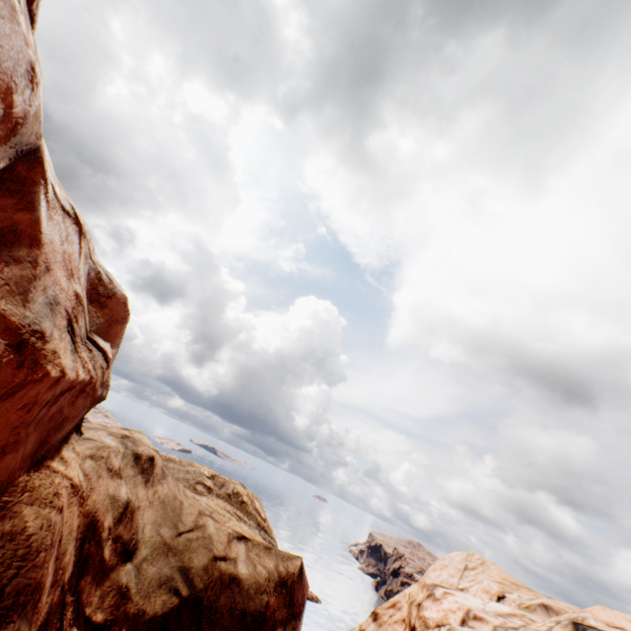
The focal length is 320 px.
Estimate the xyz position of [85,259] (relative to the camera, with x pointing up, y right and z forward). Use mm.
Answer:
(1176, -4860, 6660)

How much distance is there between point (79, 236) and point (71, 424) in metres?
3.46

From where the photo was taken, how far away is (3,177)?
3.56 metres

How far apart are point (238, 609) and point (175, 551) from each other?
1.77m

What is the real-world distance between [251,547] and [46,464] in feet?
17.6

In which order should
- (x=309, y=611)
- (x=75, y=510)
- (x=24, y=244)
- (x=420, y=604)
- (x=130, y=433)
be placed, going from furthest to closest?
(x=309, y=611), (x=420, y=604), (x=130, y=433), (x=75, y=510), (x=24, y=244)

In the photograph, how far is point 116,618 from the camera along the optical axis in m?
5.17

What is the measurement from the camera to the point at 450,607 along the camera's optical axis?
24.5 m

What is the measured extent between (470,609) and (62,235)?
3295 cm

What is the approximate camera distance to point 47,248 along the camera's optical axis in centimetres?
442

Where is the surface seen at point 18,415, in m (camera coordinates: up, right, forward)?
(-1.22, -3.63, 3.85)

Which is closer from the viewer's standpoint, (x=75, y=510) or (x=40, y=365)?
(x=40, y=365)

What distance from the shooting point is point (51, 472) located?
187 inches

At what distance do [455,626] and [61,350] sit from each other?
97.8ft

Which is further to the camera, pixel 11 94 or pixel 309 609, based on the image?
pixel 309 609

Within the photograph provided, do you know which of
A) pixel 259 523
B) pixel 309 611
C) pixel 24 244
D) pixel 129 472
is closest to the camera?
pixel 24 244

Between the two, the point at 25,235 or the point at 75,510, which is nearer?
the point at 25,235

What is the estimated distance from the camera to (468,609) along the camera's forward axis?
76.2ft

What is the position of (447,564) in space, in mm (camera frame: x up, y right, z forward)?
(-46456, 24562, 58875)

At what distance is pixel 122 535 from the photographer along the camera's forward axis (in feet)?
20.3

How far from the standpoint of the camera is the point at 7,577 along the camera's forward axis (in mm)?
3389

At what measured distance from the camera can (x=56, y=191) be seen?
16.8 ft

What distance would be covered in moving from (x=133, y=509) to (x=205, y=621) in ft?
8.44
